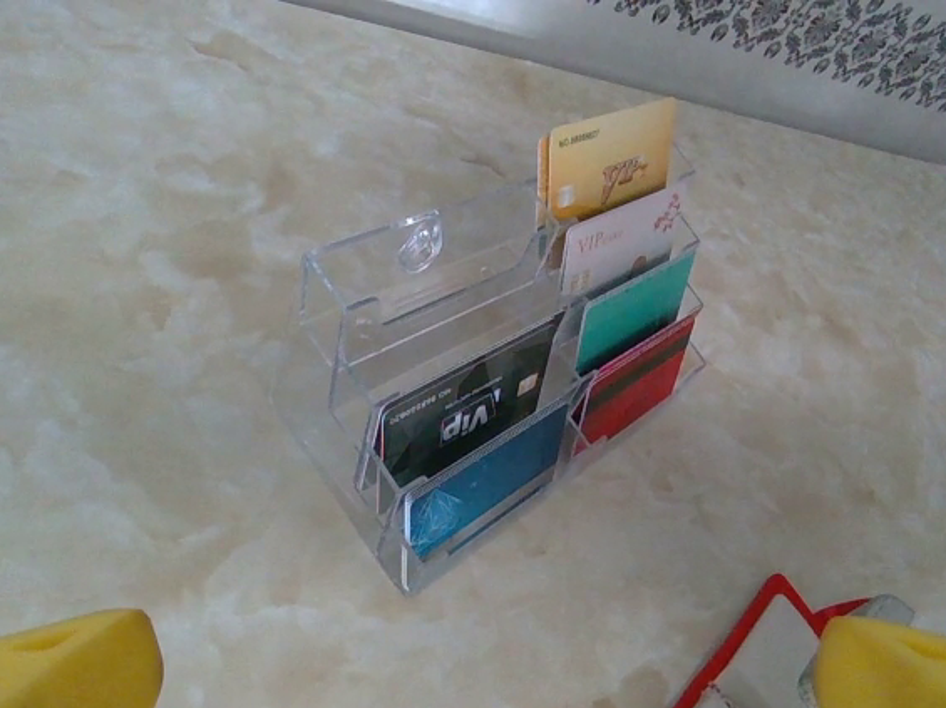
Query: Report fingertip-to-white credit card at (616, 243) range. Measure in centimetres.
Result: The white credit card at (616, 243) is 22.8 centimeters away.
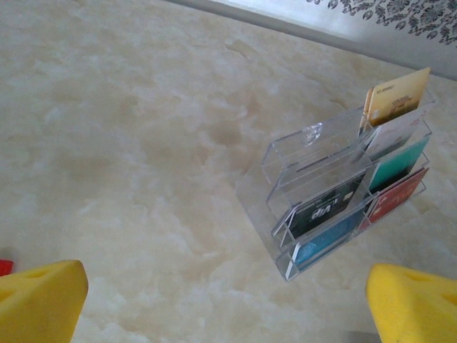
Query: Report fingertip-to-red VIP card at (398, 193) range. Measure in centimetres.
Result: The red VIP card at (398, 193) is 27.0 centimeters away.
